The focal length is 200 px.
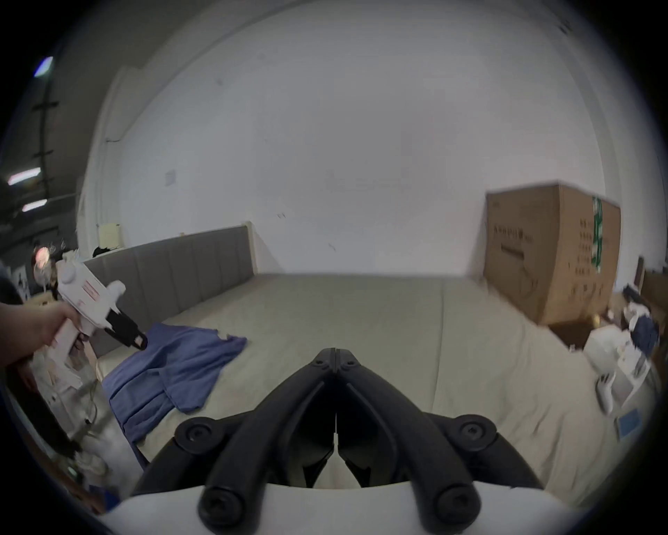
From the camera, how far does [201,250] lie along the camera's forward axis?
0.896m

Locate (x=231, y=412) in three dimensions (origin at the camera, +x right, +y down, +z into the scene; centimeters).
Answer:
(-20.6, 29.2, 29.5)

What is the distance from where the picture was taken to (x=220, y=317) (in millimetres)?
711

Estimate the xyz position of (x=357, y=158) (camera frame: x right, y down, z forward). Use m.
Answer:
(0.138, -0.626, 1.019)

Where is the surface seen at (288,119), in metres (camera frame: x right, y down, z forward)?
(-0.296, -0.975, 1.051)

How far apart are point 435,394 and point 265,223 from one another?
1305 mm

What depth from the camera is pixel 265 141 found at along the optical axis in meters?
1.130

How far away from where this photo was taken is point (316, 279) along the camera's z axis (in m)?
1.140

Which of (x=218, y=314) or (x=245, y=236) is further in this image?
(x=245, y=236)

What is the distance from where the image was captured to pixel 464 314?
596mm

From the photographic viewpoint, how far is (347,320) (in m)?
0.651

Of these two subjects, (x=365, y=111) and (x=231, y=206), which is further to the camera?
(x=231, y=206)

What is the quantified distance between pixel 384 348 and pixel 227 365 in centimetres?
42.4

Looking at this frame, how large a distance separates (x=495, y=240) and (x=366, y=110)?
1.027 meters

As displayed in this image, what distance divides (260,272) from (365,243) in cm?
78.5

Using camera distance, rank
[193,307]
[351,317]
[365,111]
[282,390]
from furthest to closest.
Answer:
[365,111]
[193,307]
[351,317]
[282,390]

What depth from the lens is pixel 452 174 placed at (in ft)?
2.928

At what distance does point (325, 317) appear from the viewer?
26.88 inches

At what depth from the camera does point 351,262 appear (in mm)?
1188

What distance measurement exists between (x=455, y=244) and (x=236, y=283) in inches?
52.86

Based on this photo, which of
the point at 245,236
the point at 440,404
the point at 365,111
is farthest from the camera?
the point at 245,236

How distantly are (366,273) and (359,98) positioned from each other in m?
1.091
